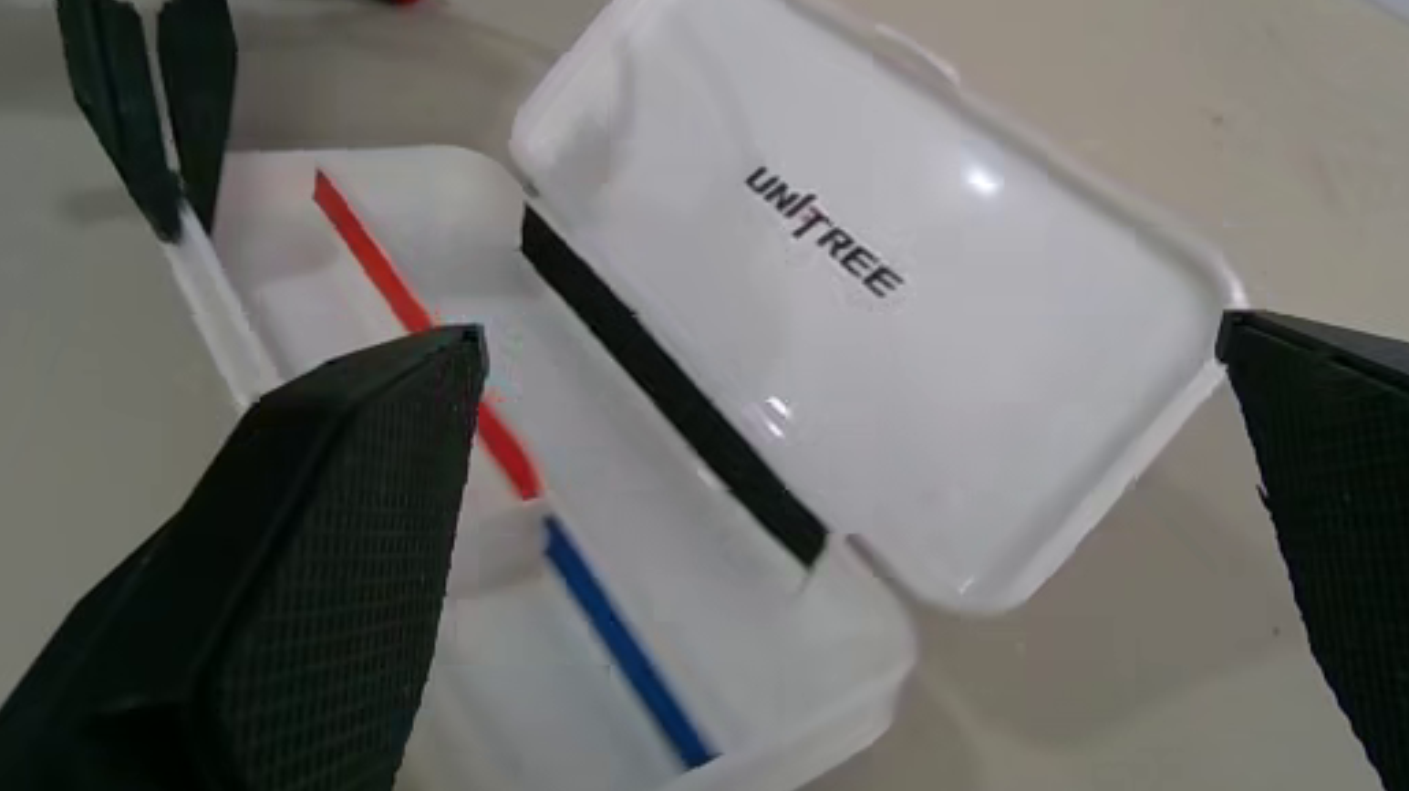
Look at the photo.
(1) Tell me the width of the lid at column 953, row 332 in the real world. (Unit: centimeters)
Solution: 8.9
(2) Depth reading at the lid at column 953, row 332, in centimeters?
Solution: 22.4
